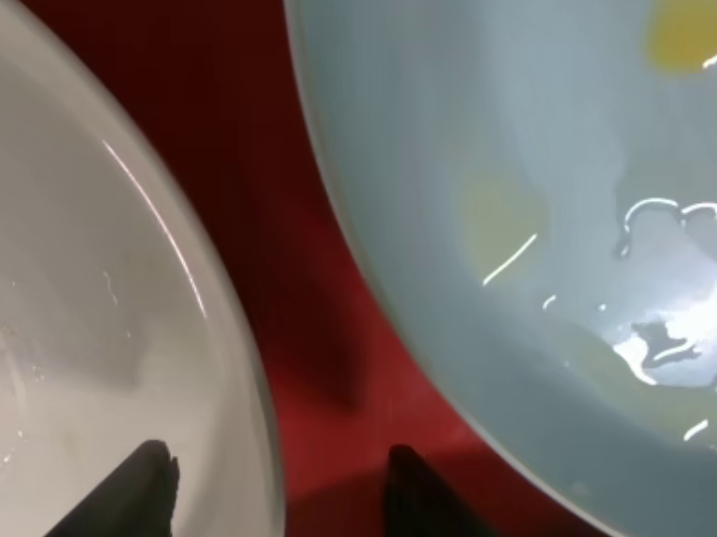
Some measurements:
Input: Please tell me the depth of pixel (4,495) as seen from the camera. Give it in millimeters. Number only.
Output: 122
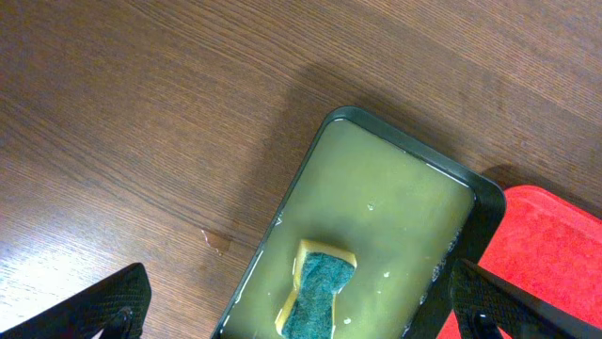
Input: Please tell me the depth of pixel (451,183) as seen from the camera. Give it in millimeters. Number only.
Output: 310
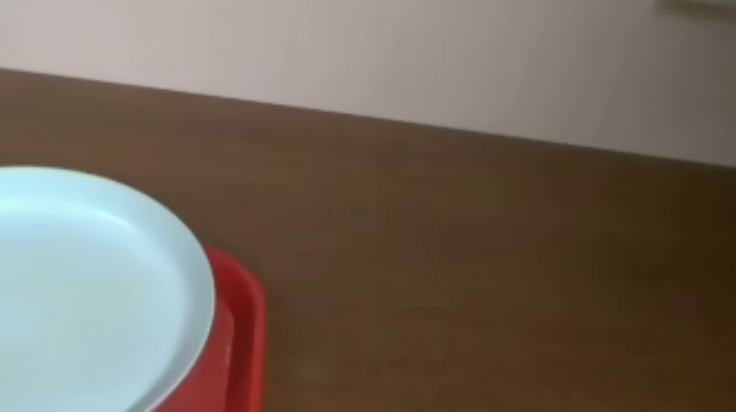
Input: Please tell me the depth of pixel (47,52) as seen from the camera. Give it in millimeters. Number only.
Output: 569
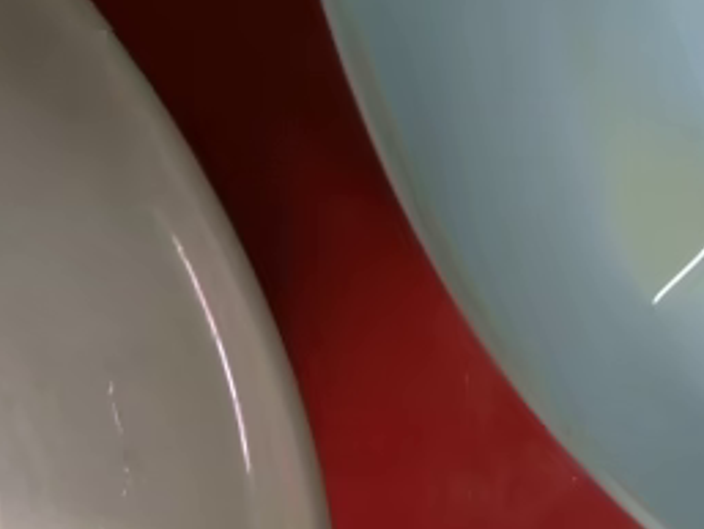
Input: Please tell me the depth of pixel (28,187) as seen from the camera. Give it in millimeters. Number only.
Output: 95
